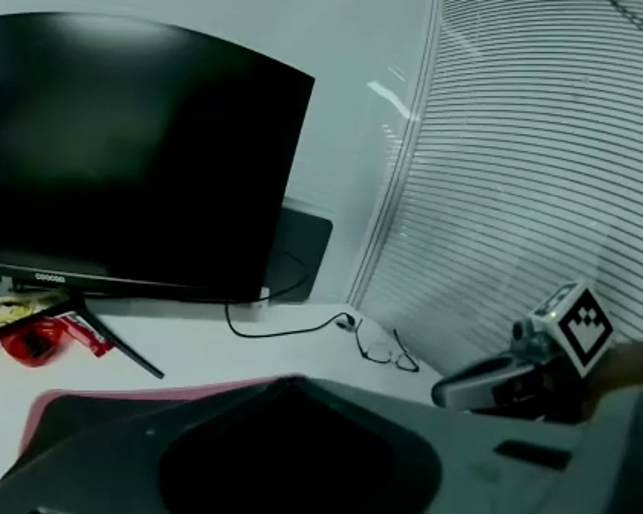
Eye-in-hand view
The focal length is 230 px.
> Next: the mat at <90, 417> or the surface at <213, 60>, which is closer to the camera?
The mat at <90, 417>.
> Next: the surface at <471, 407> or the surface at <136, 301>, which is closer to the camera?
The surface at <471, 407>.
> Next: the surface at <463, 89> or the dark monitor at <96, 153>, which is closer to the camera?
The dark monitor at <96, 153>.
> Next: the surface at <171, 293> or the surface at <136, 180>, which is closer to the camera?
The surface at <136, 180>.
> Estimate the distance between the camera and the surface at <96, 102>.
6.6 inches.
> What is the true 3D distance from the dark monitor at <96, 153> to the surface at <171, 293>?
8.3 inches.
